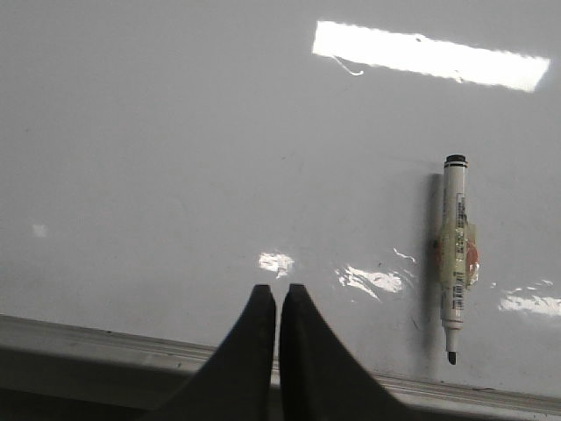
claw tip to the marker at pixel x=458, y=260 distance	20.7 centimetres
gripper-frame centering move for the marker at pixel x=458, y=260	right 12.0 centimetres / down 7.0 centimetres
